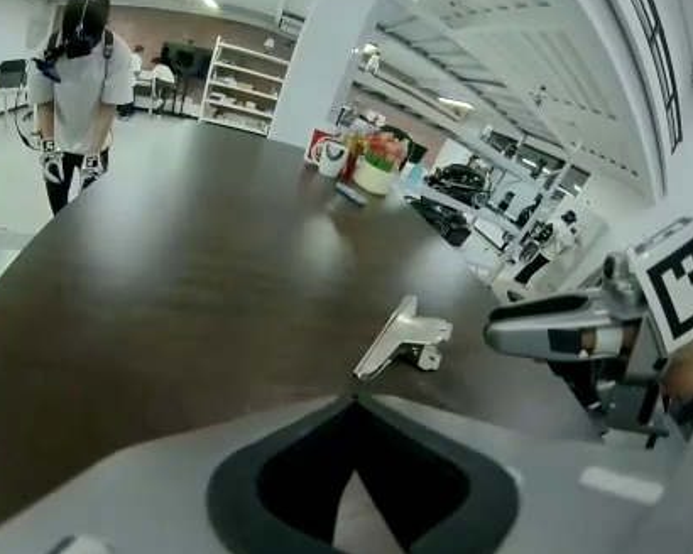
The scene depth at the clip at x=401, y=340 is 27 centimetres.
From where the picture was taken, point x=458, y=53 is about 104 centimetres away.
Comparing point x=256, y=396 and point x=567, y=108, the more distant object is point x=567, y=108.
When point x=245, y=103 and point x=261, y=289 are compared by camera distance, the farther is point x=245, y=103.
Point x=147, y=217 has a depth from the camera of 29 centimetres.
The 3D distance between point x=256, y=396 and point x=426, y=365 comes to 18 centimetres.
